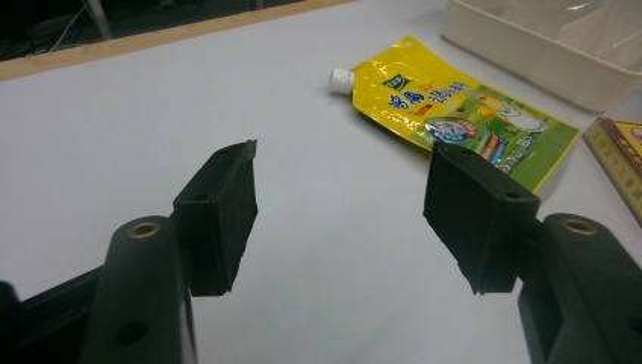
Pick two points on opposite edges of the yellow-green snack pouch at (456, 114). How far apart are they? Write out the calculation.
Physical span ≈ 20.0 cm
Edge pixels: (363, 62), (553, 169)
Span in the image = √((553 - 363)² + (169 - 62)²) = 218 px
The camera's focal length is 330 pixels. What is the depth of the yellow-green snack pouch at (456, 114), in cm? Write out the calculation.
Depth = focal length × physical span / span in the image = 330 × 20.0 / 218 = 30.3 cm
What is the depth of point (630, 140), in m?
0.279
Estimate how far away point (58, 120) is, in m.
0.257
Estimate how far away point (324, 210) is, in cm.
22.5
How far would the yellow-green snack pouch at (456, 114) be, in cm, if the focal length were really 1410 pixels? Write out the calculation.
Depth = focal length × physical span / span in the image = 1410 × 20.0 / 218 = 129.4 cm
